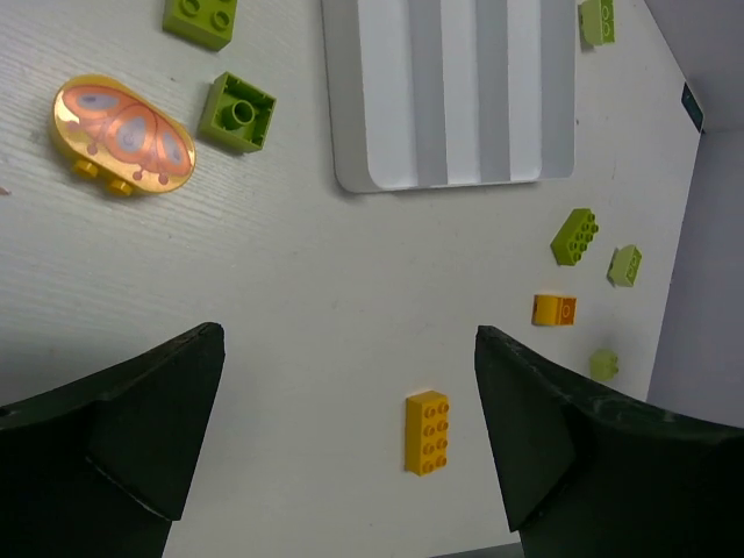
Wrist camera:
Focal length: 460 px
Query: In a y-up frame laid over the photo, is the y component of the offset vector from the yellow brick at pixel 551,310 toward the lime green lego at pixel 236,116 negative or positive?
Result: positive
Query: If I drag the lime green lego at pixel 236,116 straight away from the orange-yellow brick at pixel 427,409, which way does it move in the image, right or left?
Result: left
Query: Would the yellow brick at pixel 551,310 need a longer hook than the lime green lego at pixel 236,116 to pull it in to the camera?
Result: yes
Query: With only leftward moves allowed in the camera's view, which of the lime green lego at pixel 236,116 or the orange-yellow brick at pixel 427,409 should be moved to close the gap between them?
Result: the orange-yellow brick
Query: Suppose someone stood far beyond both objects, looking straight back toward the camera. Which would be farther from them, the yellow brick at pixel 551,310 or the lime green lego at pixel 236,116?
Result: the lime green lego
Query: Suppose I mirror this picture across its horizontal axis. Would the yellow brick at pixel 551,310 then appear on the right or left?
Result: right
